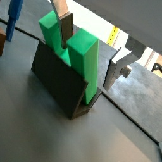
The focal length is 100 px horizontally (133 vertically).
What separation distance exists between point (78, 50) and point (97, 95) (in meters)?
0.103

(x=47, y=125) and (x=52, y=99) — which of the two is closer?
(x=47, y=125)

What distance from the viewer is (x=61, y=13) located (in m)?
0.135

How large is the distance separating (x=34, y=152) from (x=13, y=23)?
0.251m

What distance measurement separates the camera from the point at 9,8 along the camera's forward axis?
0.228 metres

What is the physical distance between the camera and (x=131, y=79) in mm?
379

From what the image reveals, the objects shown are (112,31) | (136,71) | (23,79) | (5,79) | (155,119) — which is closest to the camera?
(5,79)

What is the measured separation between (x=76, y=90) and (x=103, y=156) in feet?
0.238

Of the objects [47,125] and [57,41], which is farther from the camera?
[57,41]

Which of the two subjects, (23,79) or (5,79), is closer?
(5,79)

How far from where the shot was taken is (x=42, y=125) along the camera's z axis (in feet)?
0.357

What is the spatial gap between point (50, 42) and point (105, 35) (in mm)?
526

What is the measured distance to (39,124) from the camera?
0.353 feet

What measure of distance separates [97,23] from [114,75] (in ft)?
1.933

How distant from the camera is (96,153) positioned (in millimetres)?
121

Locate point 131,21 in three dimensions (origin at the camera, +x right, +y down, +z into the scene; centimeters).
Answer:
(3.3, -2.8, 6.1)

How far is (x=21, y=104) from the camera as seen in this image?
11.6 cm

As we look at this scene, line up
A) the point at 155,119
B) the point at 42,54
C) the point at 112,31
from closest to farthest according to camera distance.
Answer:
the point at 42,54 → the point at 155,119 → the point at 112,31

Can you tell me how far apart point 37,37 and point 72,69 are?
0.407m

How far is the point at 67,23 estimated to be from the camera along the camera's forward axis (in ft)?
0.462

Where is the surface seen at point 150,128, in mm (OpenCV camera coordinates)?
(210, 103, 290)

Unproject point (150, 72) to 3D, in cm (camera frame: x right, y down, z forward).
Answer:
(28.5, -2.8, 39.3)

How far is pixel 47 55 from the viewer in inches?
6.84
